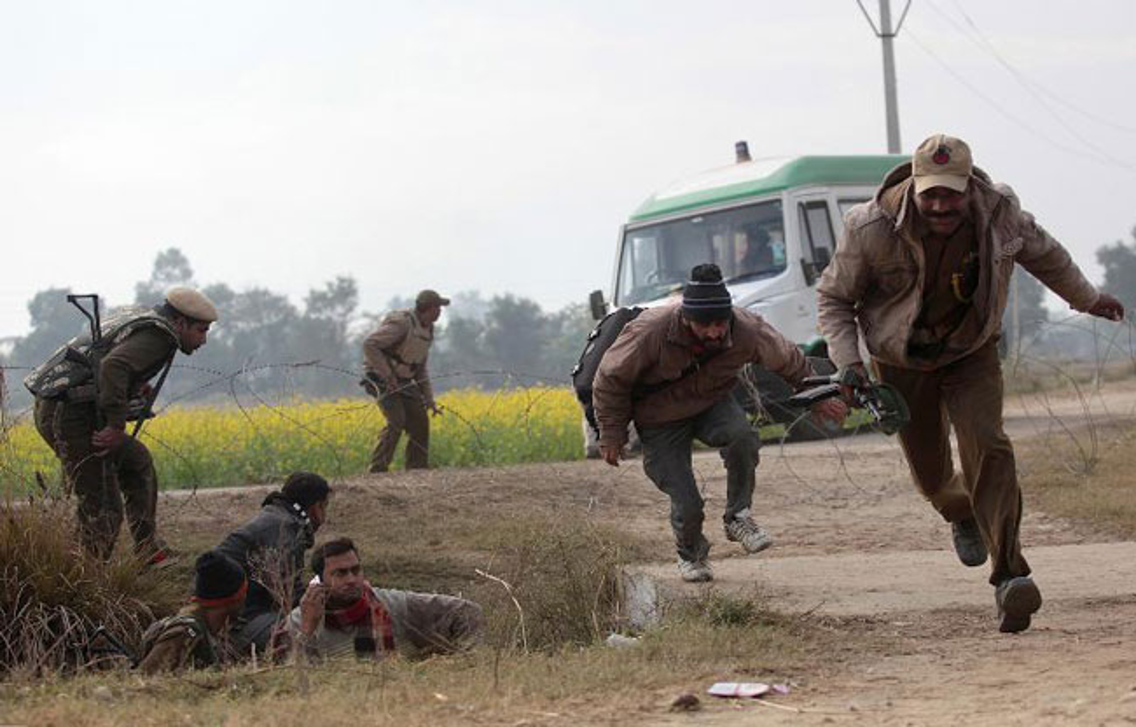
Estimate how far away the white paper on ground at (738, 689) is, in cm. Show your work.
Edges: (707, 689), (770, 689)
Physical size ≈ 20.5 cm
Size in pixels = 770 − 707 = 63 px
Focal length ≈ 1960 px
Distance = focal length × physical size ÷ size in pixels = 1960 × 20.5 ÷ 63 = 637.8 cm
